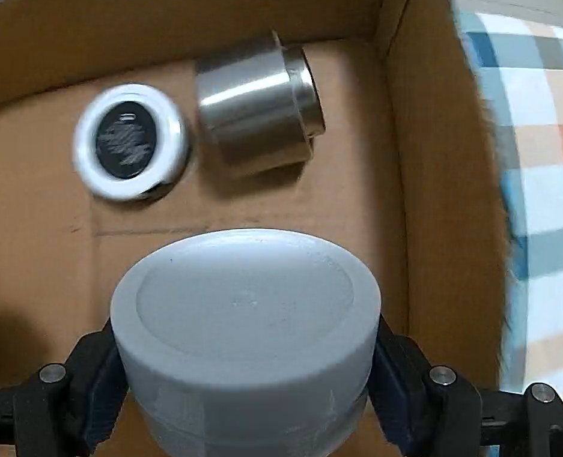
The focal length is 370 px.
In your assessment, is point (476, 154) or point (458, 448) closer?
point (458, 448)

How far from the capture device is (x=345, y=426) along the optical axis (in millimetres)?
88

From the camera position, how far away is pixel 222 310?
0.283 ft

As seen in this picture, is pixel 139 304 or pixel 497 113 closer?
pixel 139 304

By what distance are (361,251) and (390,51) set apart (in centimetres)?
11.8

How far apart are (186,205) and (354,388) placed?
0.17 metres

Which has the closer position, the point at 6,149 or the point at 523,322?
the point at 523,322

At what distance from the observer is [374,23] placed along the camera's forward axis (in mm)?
202

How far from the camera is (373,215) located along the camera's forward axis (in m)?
0.21

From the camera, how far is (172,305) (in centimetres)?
8.7

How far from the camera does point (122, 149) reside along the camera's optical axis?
0.20 metres

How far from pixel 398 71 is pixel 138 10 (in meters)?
0.15

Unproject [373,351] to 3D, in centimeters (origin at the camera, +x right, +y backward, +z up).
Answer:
(2.4, -9.1, -3.2)

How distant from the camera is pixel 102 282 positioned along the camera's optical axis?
22.6 centimetres

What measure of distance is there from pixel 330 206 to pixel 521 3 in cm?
132.4

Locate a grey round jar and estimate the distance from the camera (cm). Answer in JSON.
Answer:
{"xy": [246, 343], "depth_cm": 7.7}

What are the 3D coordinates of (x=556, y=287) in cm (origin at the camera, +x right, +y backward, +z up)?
(18.9, -20.0, -4.3)

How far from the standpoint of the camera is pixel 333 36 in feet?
0.71
